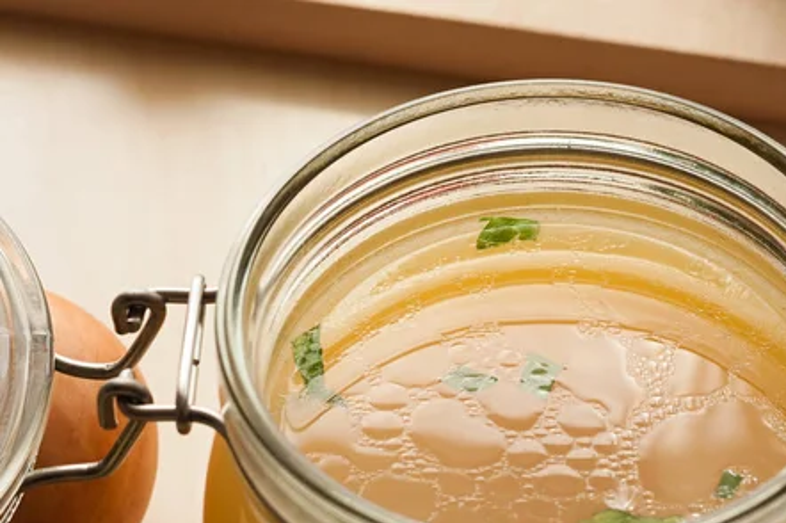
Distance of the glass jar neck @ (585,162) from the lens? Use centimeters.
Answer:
around 36.6 centimeters
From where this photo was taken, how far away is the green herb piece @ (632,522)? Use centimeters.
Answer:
around 32.5 centimeters
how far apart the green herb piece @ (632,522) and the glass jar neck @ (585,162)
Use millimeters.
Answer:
around 68 millimeters
